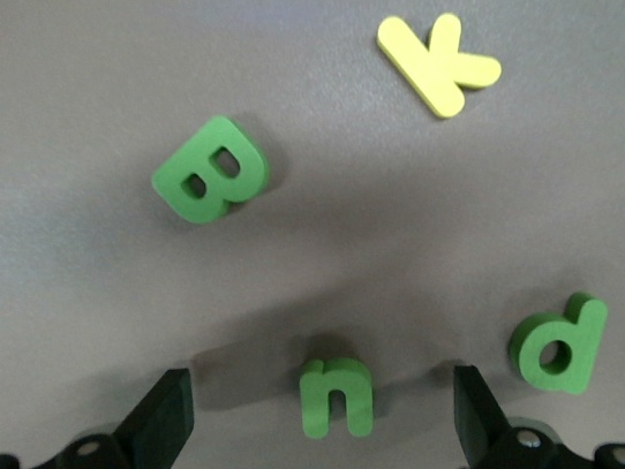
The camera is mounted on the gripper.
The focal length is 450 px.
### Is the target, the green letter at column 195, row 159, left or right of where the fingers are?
left

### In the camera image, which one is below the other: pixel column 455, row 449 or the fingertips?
pixel column 455, row 449

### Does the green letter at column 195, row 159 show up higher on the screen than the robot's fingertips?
yes

